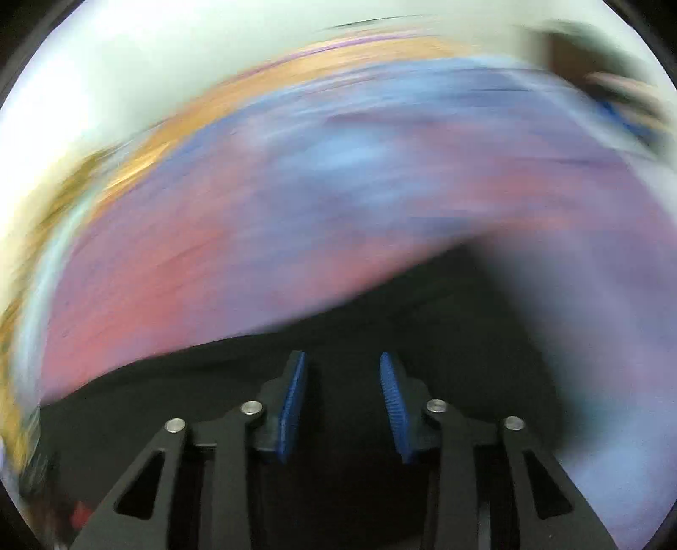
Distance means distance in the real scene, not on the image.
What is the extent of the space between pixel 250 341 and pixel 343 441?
6.4cm

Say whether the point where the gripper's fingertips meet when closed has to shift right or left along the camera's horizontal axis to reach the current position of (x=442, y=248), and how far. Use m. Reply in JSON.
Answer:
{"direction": "right", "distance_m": 0.047}

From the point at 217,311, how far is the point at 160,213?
178mm

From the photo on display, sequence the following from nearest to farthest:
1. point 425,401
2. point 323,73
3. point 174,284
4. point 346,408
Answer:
point 425,401 < point 346,408 < point 174,284 < point 323,73

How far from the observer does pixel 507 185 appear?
0.393ft

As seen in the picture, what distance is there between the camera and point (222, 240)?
161 millimetres

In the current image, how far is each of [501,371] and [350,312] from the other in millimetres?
70

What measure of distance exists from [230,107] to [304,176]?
1.125ft

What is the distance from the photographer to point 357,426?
0.303 ft

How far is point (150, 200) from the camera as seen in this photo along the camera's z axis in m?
0.255

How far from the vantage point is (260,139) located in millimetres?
218

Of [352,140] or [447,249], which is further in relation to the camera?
[352,140]

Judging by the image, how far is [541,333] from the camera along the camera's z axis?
0.294ft

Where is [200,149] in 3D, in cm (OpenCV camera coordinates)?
(-18.8, -18.7, 27.1)

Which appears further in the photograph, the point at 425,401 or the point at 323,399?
the point at 323,399

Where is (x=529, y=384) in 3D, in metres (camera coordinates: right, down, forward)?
(0.077, 0.039, 0.081)

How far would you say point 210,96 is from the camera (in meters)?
0.492

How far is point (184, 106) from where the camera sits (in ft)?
1.895

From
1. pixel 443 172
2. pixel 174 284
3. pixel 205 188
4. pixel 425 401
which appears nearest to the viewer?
pixel 425 401

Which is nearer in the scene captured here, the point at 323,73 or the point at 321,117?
the point at 321,117

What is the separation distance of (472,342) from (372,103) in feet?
0.749

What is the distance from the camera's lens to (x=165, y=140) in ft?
1.324

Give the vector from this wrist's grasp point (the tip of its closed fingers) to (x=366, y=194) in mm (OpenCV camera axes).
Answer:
(13, -92, 13)

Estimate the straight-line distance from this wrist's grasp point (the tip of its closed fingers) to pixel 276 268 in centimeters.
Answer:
6.1

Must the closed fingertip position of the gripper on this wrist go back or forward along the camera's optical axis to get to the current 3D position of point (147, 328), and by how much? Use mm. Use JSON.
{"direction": "forward", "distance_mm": 21}

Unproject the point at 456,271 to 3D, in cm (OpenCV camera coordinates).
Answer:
(5.1, -0.8, 10.9)

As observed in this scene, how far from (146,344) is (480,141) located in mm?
279
